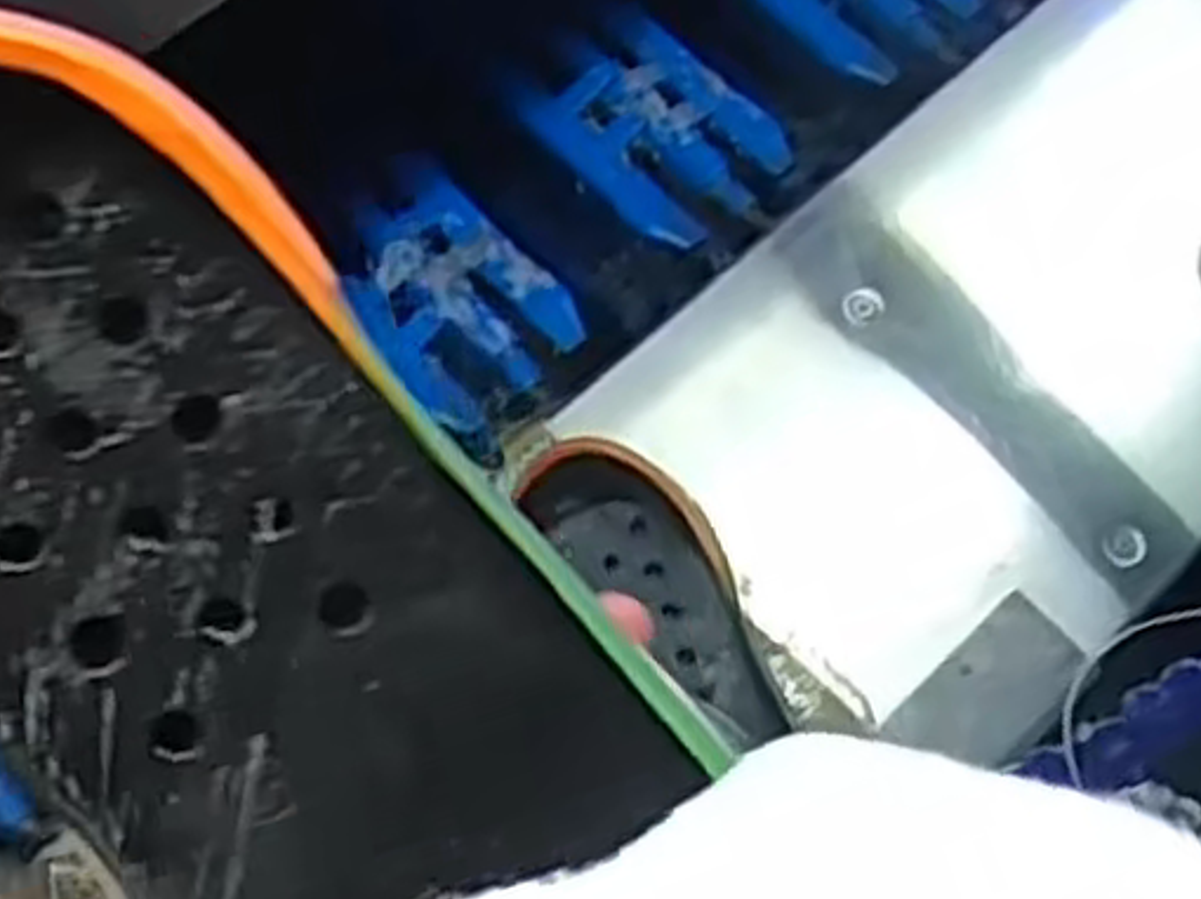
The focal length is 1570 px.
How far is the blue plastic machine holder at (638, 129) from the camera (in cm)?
79.2
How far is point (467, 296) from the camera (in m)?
0.73
